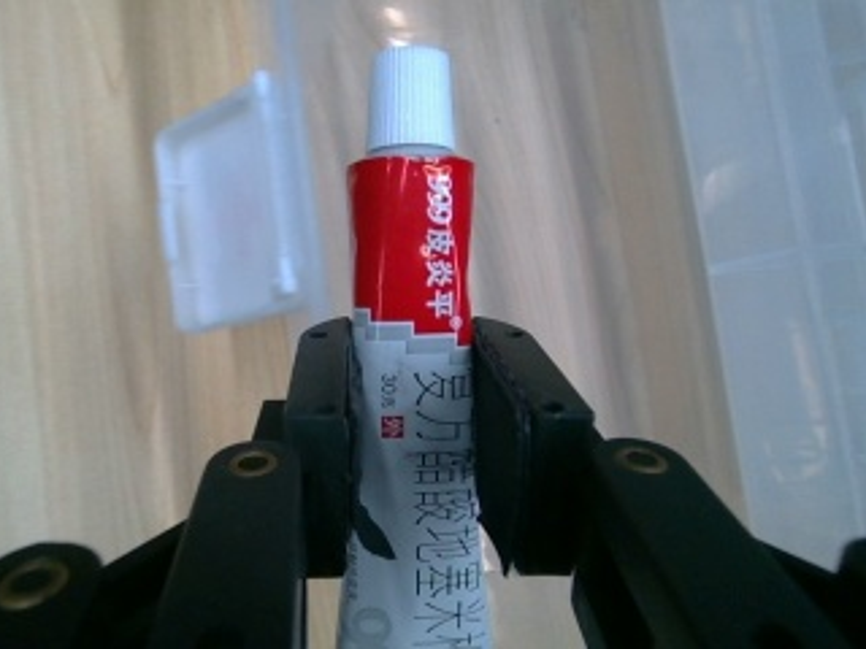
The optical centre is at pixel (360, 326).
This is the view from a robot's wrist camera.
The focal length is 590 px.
Tell me the coordinates of the tube in the camera's frame of reference, where the axes are x forward, y left, z up, in mm. [92, -9, -43]
